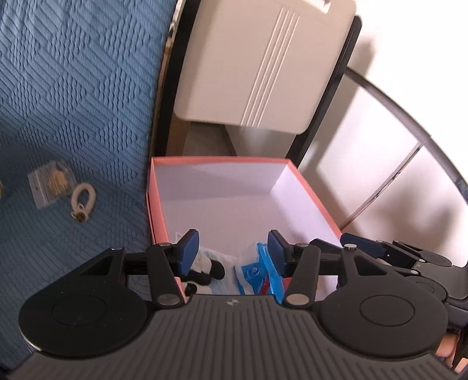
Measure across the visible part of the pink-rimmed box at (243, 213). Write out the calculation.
True size ≈ 19.5 cm
Endpoints: (243, 256), (244, 157)
Size in pixels = √((244 - 243)² + (256 - 157)²) = 99 px
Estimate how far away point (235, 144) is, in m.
1.230
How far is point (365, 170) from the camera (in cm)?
44.8
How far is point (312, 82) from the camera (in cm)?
38.2
